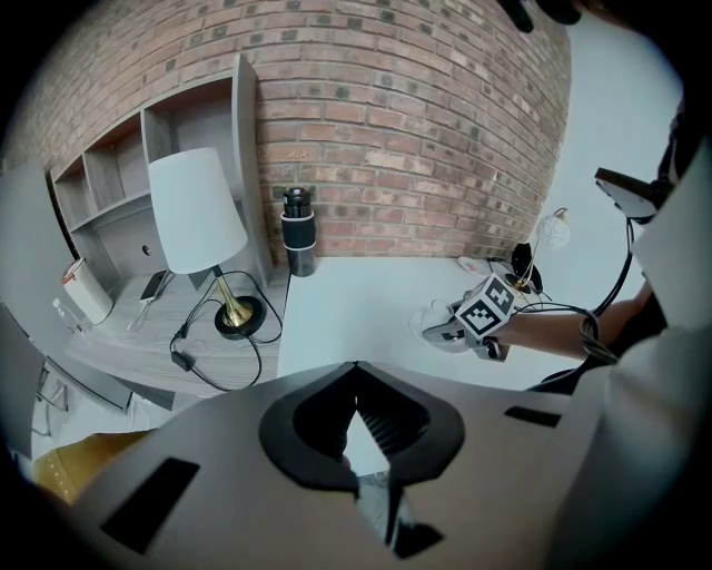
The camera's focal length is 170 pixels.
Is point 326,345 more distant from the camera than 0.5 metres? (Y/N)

N

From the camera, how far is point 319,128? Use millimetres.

354 millimetres

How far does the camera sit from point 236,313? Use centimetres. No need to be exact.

35 centimetres

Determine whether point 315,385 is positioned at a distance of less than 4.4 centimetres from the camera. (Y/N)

N

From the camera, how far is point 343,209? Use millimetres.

521 millimetres

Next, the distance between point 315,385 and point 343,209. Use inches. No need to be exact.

21 inches

